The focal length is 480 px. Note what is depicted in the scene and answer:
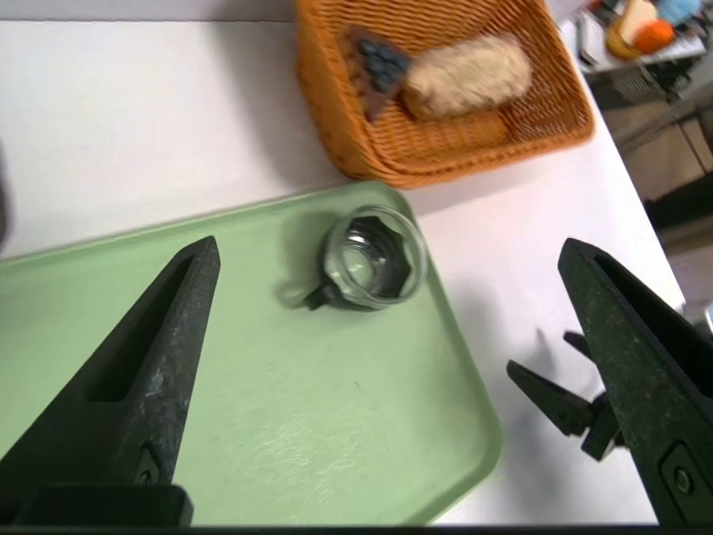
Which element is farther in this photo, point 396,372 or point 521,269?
point 521,269

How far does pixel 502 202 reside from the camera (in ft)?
1.665

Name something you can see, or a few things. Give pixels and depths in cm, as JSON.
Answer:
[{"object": "blueberry cake slice", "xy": [379, 67], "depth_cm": 38.1}, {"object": "black handle", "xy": [323, 296], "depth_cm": 33.6}, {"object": "bread roll", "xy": [469, 75], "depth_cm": 44.6}]

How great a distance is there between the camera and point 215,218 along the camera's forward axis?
0.343 metres

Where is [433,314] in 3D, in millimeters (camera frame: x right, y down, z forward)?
(68, 41, 424)

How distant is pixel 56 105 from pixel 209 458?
10.11 inches

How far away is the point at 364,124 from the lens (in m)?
0.334

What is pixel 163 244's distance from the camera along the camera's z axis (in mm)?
329

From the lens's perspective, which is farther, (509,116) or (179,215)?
(509,116)

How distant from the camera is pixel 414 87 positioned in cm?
42.6

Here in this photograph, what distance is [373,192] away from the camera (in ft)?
1.400

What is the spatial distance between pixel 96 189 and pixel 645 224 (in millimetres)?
638

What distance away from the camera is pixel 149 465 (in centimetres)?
7.7

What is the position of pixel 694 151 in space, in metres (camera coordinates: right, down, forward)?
(1.408, -0.481, 1.994)

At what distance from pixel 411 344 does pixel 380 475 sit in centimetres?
10.5

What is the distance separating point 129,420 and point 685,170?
234.8cm

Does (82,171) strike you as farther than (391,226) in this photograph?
No

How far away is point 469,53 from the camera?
17.74 inches
